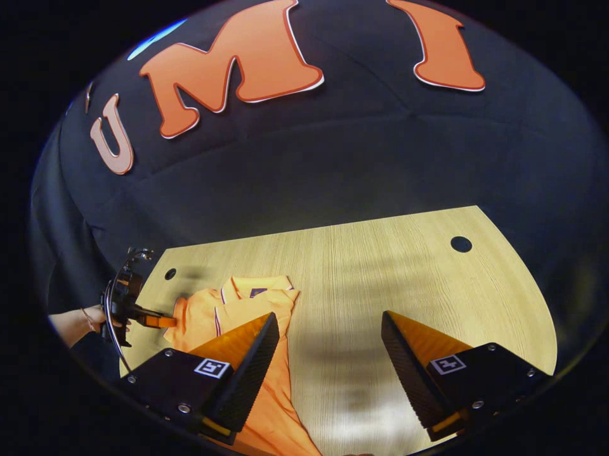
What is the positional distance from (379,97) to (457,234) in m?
0.377

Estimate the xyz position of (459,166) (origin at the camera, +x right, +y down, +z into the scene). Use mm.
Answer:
(342, -161, 339)

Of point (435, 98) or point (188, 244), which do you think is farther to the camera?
point (188, 244)

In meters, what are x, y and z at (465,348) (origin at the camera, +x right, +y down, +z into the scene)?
(0.083, 0.073, 0.063)

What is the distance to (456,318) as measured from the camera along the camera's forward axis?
23.7cm

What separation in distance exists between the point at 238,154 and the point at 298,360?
17.69 inches

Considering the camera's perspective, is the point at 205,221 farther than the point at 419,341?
Yes

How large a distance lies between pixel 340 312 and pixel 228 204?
390 millimetres

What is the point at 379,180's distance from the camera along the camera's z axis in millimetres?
407

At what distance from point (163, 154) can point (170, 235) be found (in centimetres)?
36.7

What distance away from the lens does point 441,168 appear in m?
0.355

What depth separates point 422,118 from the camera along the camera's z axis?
0.905ft

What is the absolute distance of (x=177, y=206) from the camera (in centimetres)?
50.4

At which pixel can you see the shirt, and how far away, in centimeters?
(247, 303), 38.7 centimeters

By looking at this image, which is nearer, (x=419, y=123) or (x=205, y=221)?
(x=419, y=123)

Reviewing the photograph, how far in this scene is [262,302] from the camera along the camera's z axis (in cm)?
38.1

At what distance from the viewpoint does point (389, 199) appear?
44.9cm

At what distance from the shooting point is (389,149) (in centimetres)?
34.3
